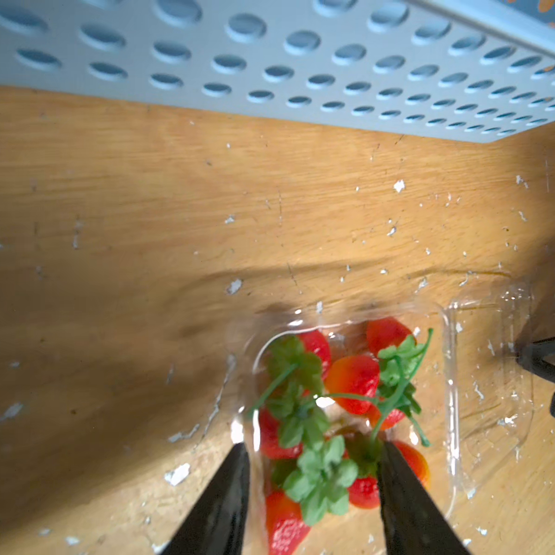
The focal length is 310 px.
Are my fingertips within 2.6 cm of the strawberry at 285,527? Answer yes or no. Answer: No
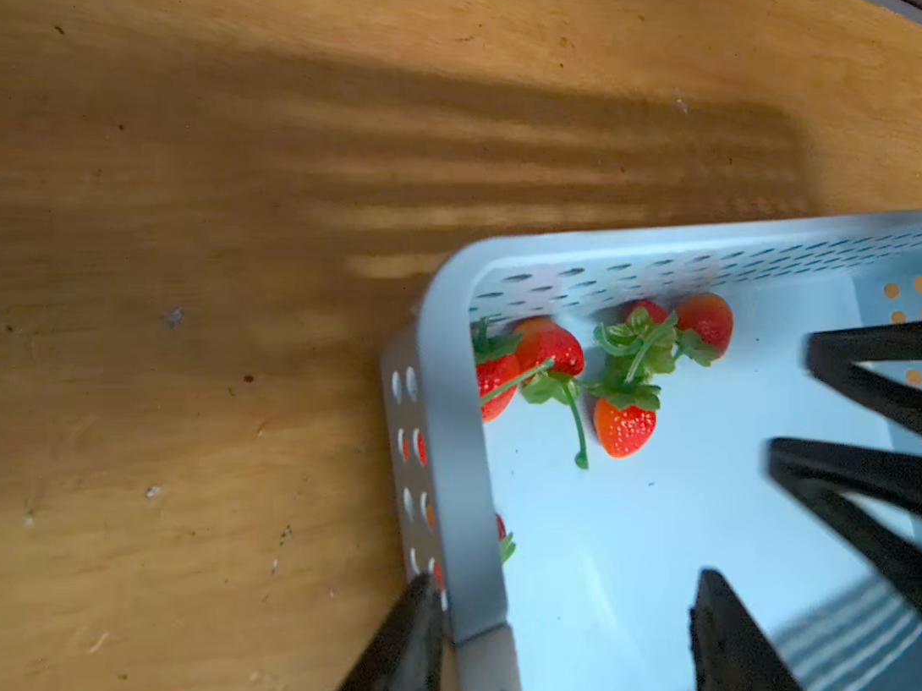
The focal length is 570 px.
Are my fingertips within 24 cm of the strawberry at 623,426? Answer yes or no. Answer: Yes
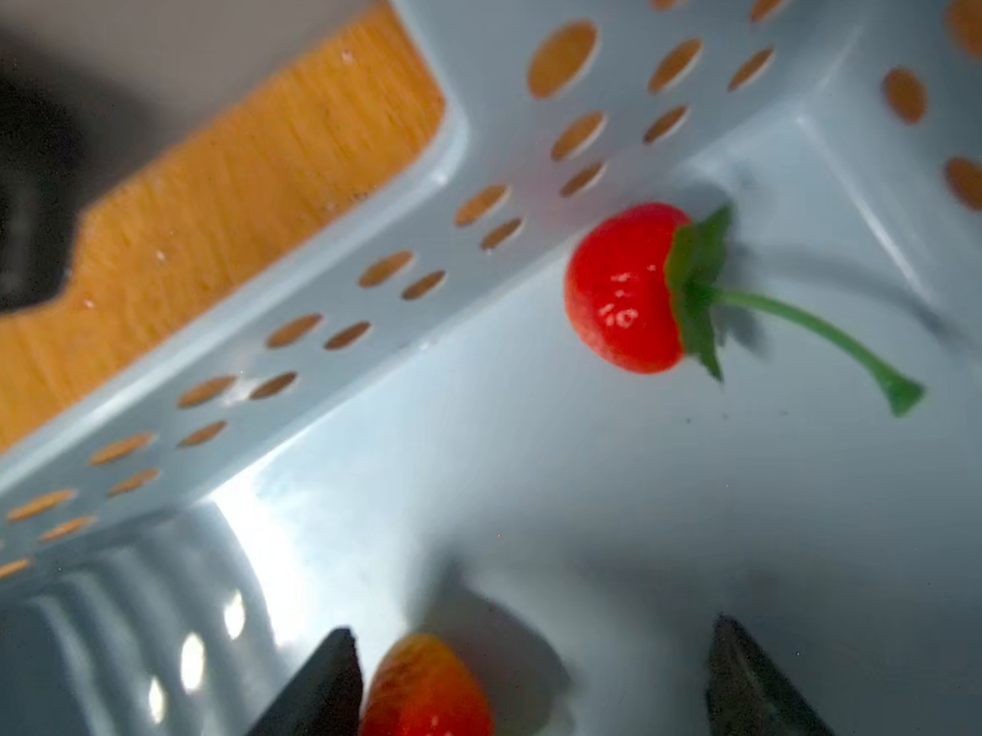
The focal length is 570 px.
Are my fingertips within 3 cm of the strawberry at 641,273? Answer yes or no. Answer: No
